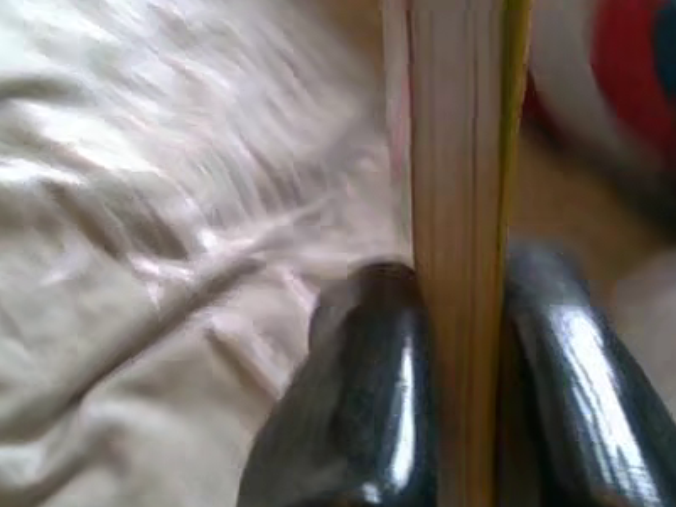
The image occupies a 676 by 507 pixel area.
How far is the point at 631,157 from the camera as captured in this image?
607 mm

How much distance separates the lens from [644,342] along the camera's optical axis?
0.461 m

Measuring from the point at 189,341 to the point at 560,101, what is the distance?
1.392 ft

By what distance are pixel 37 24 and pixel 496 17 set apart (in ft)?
1.241

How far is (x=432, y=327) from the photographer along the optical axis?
0.253ft

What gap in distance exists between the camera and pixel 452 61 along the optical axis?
0.074 metres

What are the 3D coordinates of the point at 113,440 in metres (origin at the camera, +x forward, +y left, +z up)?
(0.283, 0.091, -0.076)

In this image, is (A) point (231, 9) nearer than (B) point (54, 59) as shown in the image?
No

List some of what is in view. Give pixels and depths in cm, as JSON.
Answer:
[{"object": "thin book", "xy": [457, 68], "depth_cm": 7.4}]

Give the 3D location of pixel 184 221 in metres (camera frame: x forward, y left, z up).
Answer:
(0.362, 0.081, 0.016)

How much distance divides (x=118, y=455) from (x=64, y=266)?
0.089 metres

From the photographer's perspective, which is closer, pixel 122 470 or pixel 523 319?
pixel 523 319

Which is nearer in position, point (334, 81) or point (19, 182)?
point (19, 182)

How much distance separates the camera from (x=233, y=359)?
13.10 inches

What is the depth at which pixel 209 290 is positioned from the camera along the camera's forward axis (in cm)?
34.7

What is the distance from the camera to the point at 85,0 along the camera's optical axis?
41.9 centimetres

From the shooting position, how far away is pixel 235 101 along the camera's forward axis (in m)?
0.443
